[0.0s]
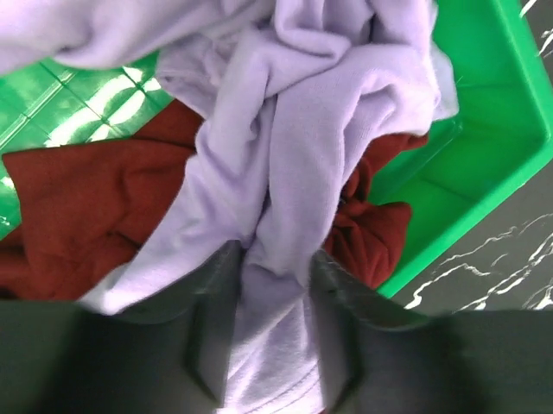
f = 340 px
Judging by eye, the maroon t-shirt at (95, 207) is 0.184 m from the camera.
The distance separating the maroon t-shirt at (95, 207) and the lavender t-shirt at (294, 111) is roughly 0.129 m.
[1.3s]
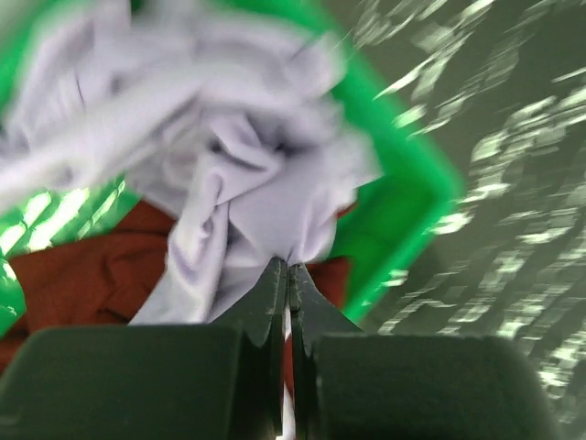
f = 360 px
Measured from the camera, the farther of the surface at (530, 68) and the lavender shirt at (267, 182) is the surface at (530, 68).
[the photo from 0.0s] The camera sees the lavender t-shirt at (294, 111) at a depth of 0.119 m.
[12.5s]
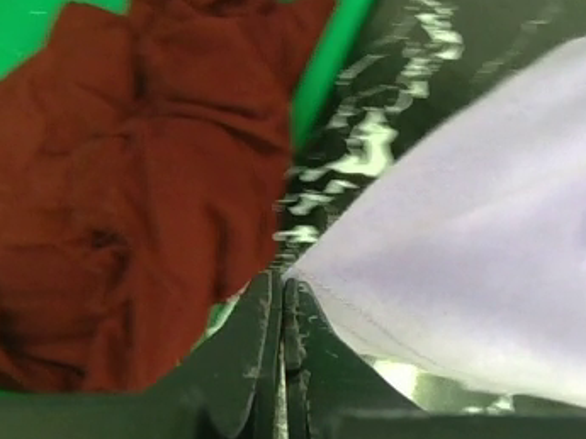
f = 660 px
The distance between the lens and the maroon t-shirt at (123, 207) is 0.282 m.
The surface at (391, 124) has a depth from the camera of 0.383 m.
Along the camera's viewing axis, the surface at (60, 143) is 0.364 m out.
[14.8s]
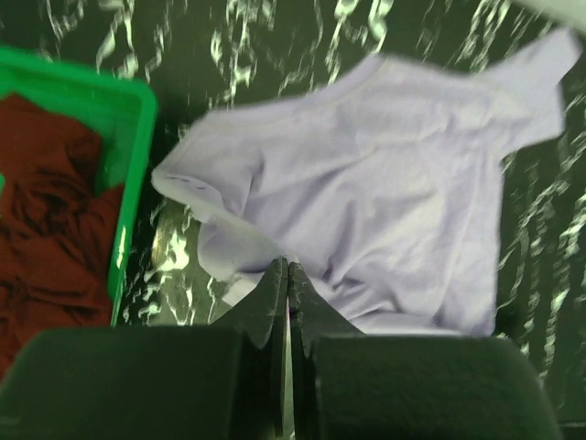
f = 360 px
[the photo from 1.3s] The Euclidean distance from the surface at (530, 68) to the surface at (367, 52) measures 0.162 m.
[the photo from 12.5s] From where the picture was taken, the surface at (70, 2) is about 0.376 m away.
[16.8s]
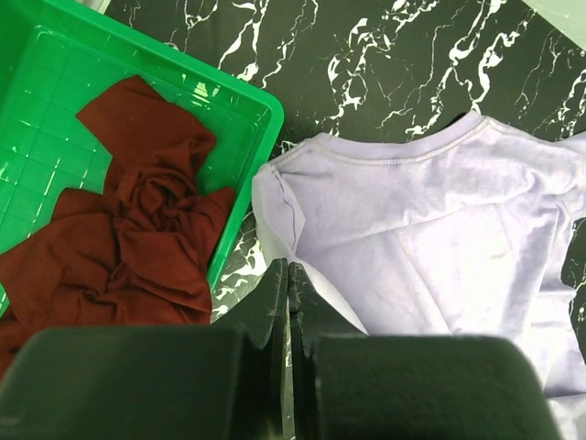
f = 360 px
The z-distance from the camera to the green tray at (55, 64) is 0.321 m.
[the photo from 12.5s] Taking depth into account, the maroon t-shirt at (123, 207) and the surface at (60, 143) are 0.106 m apart.
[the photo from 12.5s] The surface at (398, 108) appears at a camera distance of 0.384 m.
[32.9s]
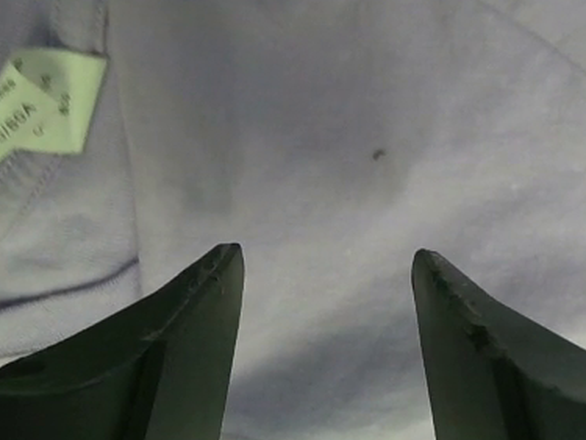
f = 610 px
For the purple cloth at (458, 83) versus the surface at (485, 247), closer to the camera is the purple cloth at (458, 83).
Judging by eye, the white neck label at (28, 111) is 0.144 m from the camera.
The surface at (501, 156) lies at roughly 0.172 m from the camera.
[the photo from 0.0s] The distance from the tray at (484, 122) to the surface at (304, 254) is 0.167 m.
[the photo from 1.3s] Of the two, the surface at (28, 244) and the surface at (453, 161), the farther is the surface at (453, 161).
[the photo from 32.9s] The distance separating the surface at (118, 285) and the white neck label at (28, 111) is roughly 0.056 m.
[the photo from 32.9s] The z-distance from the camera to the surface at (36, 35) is 0.134 m.
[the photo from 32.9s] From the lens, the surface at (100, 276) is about 0.176 m away.
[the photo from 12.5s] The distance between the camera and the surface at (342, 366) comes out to 0.094 m.
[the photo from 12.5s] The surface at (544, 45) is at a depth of 0.387 m.
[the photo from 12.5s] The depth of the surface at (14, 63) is 0.380 m.
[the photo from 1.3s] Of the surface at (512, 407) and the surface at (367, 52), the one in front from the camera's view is the surface at (512, 407).
